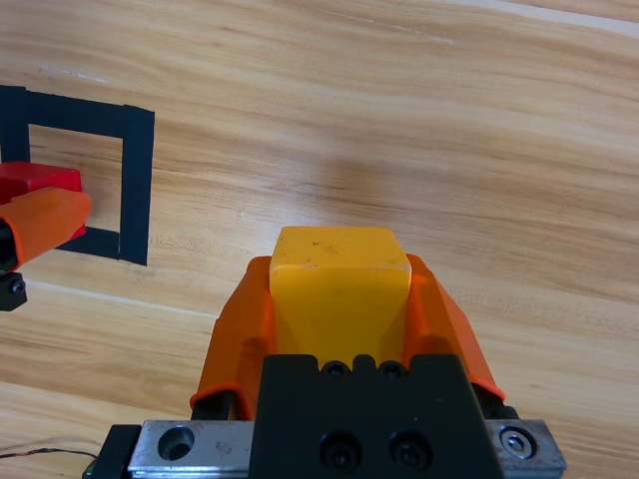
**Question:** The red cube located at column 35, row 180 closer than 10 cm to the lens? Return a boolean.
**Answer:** false

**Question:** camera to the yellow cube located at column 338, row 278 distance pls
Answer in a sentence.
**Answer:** The photo places the yellow cube located at column 338, row 278 at a depth of 11.8 cm.

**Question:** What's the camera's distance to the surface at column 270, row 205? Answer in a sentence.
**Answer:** The estimated depth of the surface at column 270, row 205 from the camera is 25.0 cm.

